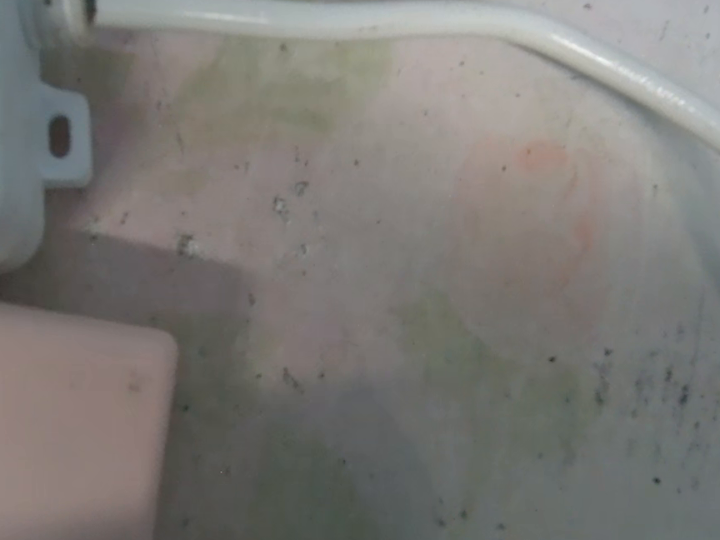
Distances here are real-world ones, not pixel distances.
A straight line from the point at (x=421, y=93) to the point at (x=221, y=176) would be 48 millimetres long.
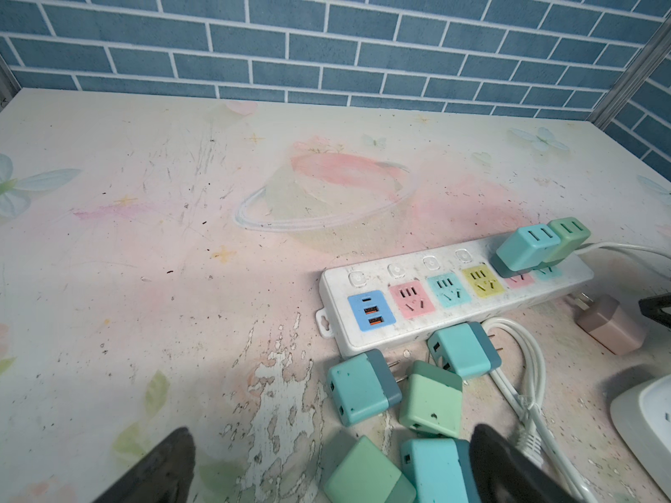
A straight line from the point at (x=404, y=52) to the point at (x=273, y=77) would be 251 millimetres long.
